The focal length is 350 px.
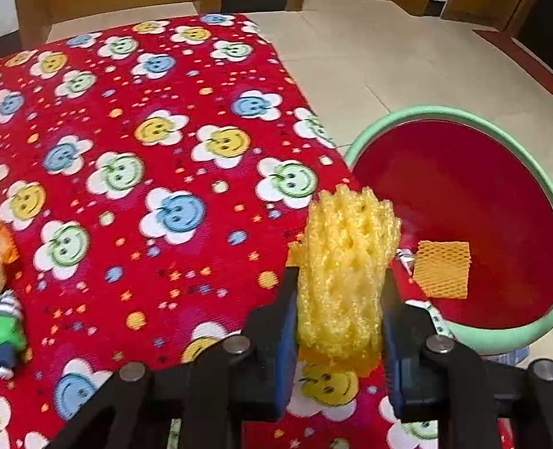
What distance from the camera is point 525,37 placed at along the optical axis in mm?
1985

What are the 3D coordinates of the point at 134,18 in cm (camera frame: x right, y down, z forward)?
(-73.5, -94.7, 138.7)

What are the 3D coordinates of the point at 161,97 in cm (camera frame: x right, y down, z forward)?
(-9.4, -9.6, 25.4)

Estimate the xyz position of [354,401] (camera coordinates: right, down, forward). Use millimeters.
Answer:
(34, 88, 156)

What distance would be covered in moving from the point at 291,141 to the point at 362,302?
16.0cm

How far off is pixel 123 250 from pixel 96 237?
0.81 inches

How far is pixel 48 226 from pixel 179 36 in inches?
8.64

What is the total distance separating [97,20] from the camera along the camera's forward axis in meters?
1.355

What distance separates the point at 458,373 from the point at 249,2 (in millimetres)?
1788

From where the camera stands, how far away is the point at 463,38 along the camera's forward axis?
1.780 m

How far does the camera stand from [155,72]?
0.271 meters

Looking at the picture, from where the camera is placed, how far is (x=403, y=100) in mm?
1263

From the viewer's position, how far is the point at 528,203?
30.9 centimetres

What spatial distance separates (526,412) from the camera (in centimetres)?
5.2

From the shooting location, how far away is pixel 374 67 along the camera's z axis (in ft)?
4.506

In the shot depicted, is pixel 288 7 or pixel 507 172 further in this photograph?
pixel 288 7

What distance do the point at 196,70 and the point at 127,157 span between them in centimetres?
10.9

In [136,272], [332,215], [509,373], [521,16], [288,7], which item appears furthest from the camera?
[521,16]

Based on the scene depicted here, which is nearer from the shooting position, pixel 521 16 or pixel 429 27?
pixel 429 27

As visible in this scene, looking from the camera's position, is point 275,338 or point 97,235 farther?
point 97,235

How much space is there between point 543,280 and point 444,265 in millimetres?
162

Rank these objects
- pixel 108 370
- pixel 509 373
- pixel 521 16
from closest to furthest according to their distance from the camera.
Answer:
pixel 509 373 → pixel 108 370 → pixel 521 16

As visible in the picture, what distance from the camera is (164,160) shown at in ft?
0.725
